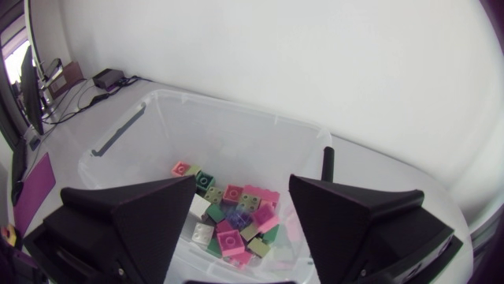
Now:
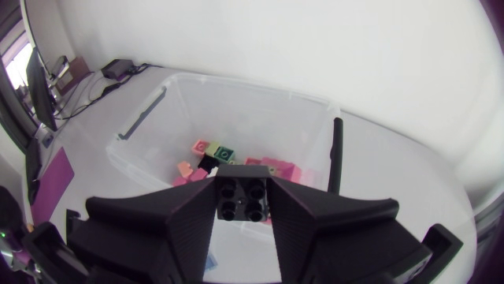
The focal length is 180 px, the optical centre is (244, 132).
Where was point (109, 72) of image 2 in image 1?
[99, 81]
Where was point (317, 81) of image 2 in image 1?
[309, 104]
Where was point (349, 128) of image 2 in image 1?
[340, 154]
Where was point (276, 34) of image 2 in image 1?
[268, 53]
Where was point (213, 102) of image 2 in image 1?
[194, 123]
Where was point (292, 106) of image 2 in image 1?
[278, 132]
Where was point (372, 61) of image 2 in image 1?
[367, 83]
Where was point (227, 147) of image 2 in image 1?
[207, 172]
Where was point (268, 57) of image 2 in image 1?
[258, 77]
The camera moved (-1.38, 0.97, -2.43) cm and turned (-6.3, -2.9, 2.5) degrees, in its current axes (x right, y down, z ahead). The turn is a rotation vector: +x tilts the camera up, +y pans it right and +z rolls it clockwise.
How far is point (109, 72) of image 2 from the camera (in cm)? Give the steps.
In image 1: (99, 81)
Lens distortion: too large to triangulate
Estimated depth ≈ 68.8 cm
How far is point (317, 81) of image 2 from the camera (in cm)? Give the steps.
In image 1: (309, 104)
Lens distortion: too large to triangulate
Estimated depth ≈ 44.8 cm
